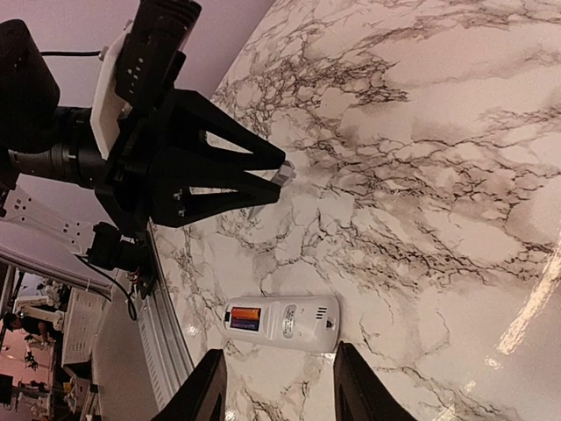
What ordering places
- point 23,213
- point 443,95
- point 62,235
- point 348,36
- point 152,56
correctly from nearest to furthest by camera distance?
1. point 152,56
2. point 443,95
3. point 348,36
4. point 23,213
5. point 62,235

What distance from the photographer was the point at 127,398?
478 millimetres

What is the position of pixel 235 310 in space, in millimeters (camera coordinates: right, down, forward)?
(-38, 103, 290)

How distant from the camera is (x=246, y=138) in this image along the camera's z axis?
0.618ft

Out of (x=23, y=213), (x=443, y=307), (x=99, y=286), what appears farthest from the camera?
(x=99, y=286)

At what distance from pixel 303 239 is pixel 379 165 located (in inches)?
3.89

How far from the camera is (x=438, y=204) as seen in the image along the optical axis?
19.2 centimetres

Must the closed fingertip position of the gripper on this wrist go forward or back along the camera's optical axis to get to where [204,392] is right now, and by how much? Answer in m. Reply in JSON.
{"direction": "back", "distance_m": 0.026}

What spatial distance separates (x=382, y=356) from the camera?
182 mm

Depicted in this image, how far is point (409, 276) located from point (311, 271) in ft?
0.306

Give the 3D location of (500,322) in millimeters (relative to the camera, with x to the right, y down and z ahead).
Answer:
(131, 66, 133)

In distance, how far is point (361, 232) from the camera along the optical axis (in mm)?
236

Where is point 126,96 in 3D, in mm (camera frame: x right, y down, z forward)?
(-67, -50, 120)

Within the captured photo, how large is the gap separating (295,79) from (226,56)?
16.67 inches

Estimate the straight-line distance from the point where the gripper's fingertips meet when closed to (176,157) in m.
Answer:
0.116

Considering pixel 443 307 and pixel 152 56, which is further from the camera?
pixel 443 307

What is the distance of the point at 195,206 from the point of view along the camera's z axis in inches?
7.76

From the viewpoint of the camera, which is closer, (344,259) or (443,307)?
(443,307)

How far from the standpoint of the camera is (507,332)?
12.6cm

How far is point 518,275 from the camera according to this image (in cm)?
13.3

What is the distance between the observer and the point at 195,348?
14.05 inches

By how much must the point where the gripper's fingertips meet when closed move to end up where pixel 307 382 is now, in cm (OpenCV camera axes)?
(2.5, 9.1, 12.4)

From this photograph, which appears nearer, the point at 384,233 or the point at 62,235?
the point at 384,233

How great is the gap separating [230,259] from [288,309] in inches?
5.88

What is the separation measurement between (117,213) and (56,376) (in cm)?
370.9

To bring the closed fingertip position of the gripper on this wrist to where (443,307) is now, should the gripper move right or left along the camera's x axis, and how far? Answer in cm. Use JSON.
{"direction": "right", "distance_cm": 10.5}

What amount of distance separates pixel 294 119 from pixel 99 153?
0.258 m
